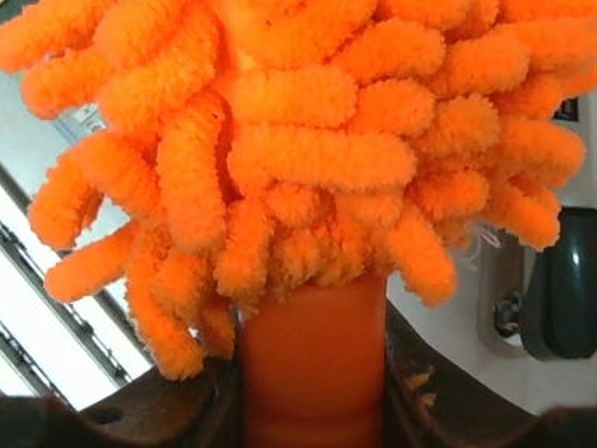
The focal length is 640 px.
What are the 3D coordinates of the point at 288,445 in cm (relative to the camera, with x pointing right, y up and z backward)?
(-0.1, -3.5, -9.9)

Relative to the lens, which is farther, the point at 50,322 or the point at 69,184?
the point at 50,322

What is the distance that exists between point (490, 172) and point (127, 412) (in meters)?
0.06

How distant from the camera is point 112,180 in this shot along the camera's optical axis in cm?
8.5

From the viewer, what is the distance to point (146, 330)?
91 mm

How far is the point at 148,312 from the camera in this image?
0.09 m

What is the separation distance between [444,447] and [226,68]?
0.177 feet

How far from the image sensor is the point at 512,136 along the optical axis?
90 mm

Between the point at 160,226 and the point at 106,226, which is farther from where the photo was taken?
the point at 106,226

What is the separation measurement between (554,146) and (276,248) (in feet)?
0.14

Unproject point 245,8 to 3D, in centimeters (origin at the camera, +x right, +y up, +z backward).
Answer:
(-0.7, 2.7, -8.1)

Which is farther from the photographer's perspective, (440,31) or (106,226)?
(106,226)

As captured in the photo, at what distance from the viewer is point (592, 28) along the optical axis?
8.8 centimetres

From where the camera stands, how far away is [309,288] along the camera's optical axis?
0.09 meters

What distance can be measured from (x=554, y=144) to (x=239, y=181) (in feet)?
0.15

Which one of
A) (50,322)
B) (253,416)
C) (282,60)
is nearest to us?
(282,60)

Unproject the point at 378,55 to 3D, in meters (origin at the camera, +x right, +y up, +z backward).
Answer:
(0.010, 0.021, -0.079)

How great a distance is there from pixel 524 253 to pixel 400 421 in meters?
0.22

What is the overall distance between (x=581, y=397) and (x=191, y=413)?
0.946 feet

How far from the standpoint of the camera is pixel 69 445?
3.9 cm

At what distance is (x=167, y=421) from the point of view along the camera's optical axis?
7.6 cm

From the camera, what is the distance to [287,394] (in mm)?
98

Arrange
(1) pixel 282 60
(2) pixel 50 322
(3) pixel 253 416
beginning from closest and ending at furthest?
(1) pixel 282 60, (3) pixel 253 416, (2) pixel 50 322
